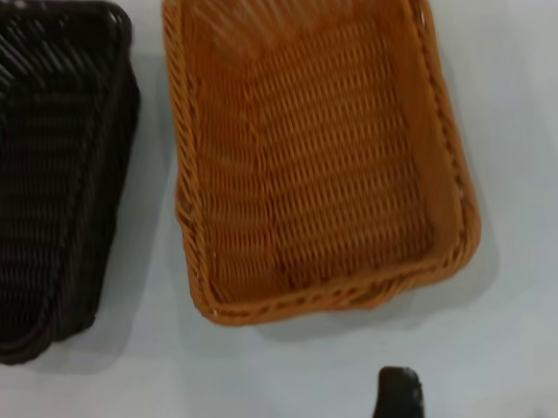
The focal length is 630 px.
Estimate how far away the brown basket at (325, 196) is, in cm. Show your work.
True size: about 19.7 cm
Edge pixels: (179, 158), (454, 120)
Apparent size = sqrt((454 - 179)^2 + (158 - 120)^2) = 278 px
Depth = focal length * true size / apparent size = 630 * 19.7 / 278 = 44.6 cm
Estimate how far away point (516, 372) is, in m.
0.425
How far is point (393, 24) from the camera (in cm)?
48.6
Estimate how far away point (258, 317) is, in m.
0.399
